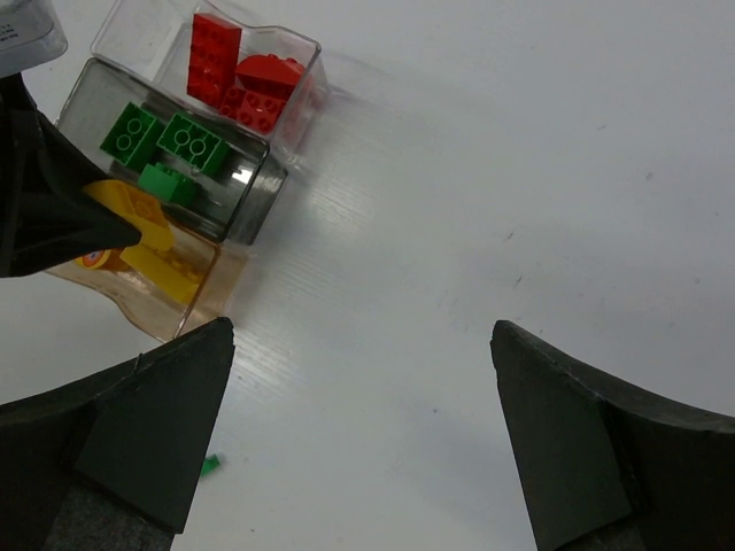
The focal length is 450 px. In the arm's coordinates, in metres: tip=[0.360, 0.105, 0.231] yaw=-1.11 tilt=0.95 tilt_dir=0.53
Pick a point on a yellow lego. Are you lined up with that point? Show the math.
Yellow lego: pixel (131, 203)
Spot straight below the gripper: (399, 316)
Error right in the image: about -0.172 m
Error up in the image: about 0.076 m
Image right, in the arm's axes = (cos(yaw), sin(yaw)) = (cos(-1.11), sin(-1.11)) = (0.445, -0.896)
Image up, in the arm's axes = (-sin(yaw), cos(yaw)) = (0.896, 0.445)
Move = error right * image right + error up * image up = -0.172 * (0.445, -0.896) + 0.076 * (0.896, 0.445) = (-0.008, 0.188) m
New position = tip + move = (0.360, 0.105) + (-0.008, 0.188) = (0.352, 0.293) m
Distance to move = sqrt((-0.008)^2 + 0.188^2) = 0.188 m
Lined up (within 0.02 m)? 0.188 >= 0.02, so no
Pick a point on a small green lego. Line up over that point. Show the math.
Small green lego: pixel (164, 183)
Spot straight below the gripper: (399, 316)
Error right in the image: about -0.184 m
Error up in the image: about 0.106 m
Image right, in the arm's axes = (cos(yaw), sin(yaw)) = (cos(-1.11), sin(-1.11)) = (0.445, -0.896)
Image up, in the arm's axes = (-sin(yaw), cos(yaw)) = (0.896, 0.445)
Move = error right * image right + error up * image up = -0.184 * (0.445, -0.896) + 0.106 * (0.896, 0.445) = (0.013, 0.212) m
New position = tip + move = (0.360, 0.105) + (0.013, 0.212) = (0.373, 0.317) m
Distance to move = sqrt(0.013^2 + 0.212^2) = 0.212 m
Lined up to begin with (within 0.02 m)? 0.212 >= 0.02, so no
